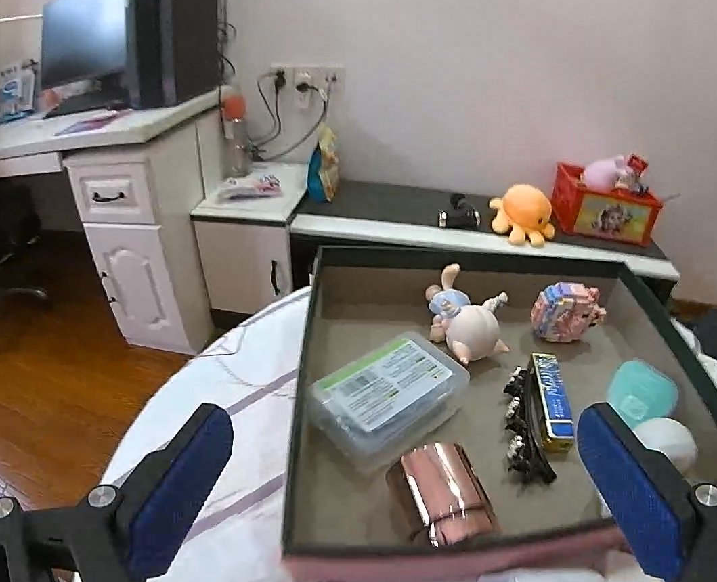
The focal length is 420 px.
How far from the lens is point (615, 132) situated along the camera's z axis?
3.742 ft

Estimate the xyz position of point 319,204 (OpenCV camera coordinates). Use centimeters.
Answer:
(-12.0, -25.8, 123.2)

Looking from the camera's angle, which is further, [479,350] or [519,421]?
[479,350]

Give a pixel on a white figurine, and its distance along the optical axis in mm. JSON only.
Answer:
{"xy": [672, 440], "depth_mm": 165}

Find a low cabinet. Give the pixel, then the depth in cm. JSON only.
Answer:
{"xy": [479, 237], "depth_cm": 109.8}

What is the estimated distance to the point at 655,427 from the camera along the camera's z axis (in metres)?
0.17

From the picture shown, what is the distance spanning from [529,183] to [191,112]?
109.4 centimetres

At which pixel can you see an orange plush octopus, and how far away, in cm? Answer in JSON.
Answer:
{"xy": [523, 214], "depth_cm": 107.1}

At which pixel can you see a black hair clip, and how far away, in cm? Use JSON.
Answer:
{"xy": [523, 430], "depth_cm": 24.0}

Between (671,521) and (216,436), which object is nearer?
(671,521)

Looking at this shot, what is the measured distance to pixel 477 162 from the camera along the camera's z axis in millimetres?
1296

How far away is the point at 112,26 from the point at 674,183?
6.795 feet

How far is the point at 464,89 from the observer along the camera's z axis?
116.7cm

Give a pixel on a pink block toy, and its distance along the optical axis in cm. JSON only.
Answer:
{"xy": [567, 312], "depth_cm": 30.1}

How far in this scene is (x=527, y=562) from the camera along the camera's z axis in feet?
0.54

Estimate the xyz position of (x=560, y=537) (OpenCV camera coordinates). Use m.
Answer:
(0.088, 0.113, 0.149)

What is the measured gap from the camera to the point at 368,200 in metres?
1.27

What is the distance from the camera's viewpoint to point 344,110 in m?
1.27

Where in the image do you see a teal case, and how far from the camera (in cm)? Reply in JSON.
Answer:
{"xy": [642, 393], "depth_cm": 22.8}

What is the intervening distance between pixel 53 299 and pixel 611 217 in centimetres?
214.4

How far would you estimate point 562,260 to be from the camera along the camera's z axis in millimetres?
334

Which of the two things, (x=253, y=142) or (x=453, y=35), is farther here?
(x=253, y=142)

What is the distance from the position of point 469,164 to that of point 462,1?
547 millimetres
